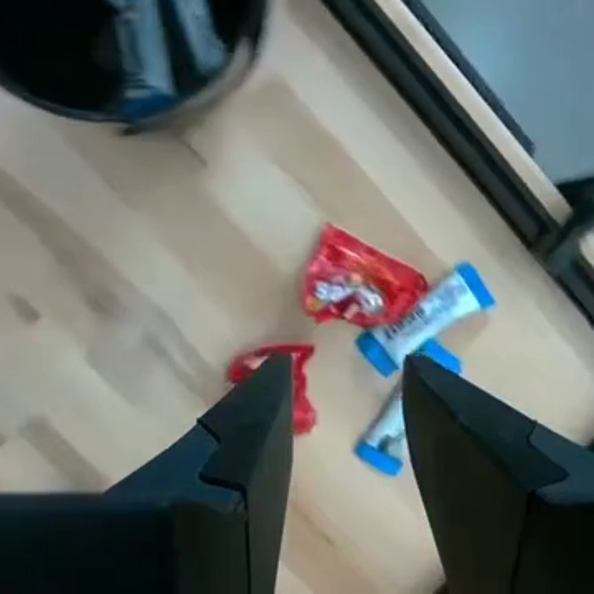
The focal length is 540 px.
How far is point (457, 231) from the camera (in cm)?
37.0
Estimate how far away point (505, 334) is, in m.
0.38
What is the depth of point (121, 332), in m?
0.35
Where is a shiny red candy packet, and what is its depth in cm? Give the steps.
Pixel: (363, 287)
Endpoints: (307, 264), (402, 314)
Size in the image = √((402 − 307)² + (314 − 264)²) = 107 px
Actual size ≈ 7.1 cm
Depth = focal length × actual size ÷ size in the image = 540 × 7.1 ÷ 107 = 35.8 cm
